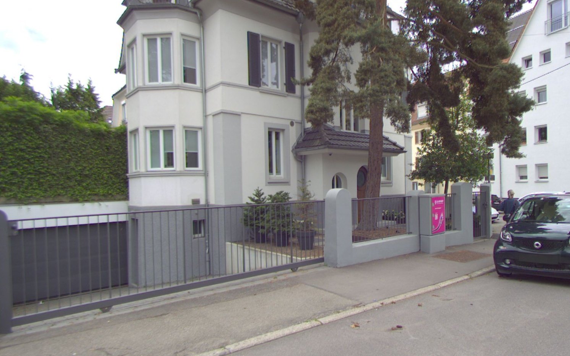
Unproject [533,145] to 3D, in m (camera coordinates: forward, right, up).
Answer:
(27.72, 18.99, 2.41)

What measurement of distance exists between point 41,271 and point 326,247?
11.0 m

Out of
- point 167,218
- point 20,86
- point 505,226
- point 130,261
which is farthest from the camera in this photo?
point 20,86

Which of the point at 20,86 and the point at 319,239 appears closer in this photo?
the point at 319,239

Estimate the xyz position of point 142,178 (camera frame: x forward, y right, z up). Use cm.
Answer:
(1331, -480, -3)

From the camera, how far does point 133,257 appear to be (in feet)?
46.6

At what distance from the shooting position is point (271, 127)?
559 inches

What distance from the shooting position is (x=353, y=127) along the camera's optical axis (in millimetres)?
16740

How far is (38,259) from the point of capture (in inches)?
531

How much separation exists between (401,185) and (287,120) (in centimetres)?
751

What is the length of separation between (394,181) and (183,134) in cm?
1028

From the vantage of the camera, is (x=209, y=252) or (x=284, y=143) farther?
(x=284, y=143)

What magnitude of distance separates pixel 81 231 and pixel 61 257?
3.34 ft

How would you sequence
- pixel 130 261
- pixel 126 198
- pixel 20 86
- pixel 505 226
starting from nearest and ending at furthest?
pixel 505 226, pixel 130 261, pixel 126 198, pixel 20 86

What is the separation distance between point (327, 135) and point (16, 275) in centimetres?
1129

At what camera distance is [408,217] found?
9.48 m

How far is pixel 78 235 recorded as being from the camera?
1425cm

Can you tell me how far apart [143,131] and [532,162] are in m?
27.9

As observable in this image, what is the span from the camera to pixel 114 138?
1526cm

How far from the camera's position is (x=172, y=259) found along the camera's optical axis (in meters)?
13.1

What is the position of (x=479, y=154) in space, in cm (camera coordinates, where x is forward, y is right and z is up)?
(1459, 774, 90)

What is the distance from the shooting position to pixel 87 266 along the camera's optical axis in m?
14.4

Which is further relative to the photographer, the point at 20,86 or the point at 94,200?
the point at 20,86
